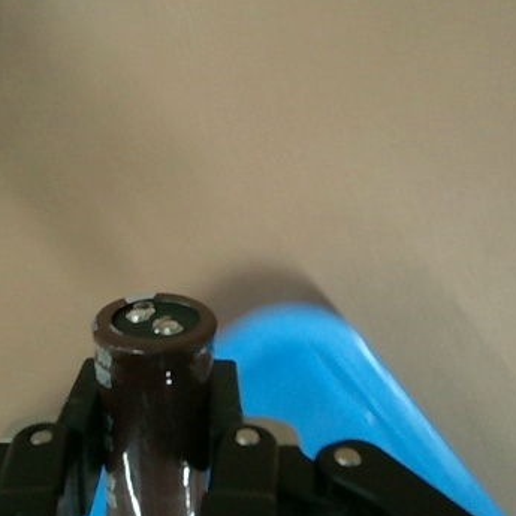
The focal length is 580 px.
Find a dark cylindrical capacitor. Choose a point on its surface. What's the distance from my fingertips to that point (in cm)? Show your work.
Where the fingertips would meet: at (158, 414), depth ≈ 16.4 cm
Dark cylindrical capacitor: at (154, 341), depth ≈ 12.6 cm
Ahead = object depth - fingertip depth = 12.6 - 16.4 = -3.8 cm
Right of the fingertips ≈ 0.2 cm
Down from the fingertips ≈ -3.0 cm
Distance = √(ahead² + right² + down²) = √((-3.8)² + 0.2² + (-3.0)²) = 4.8 cm
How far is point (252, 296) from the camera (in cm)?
27.3
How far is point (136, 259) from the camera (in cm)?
27.4
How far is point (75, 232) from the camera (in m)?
0.27
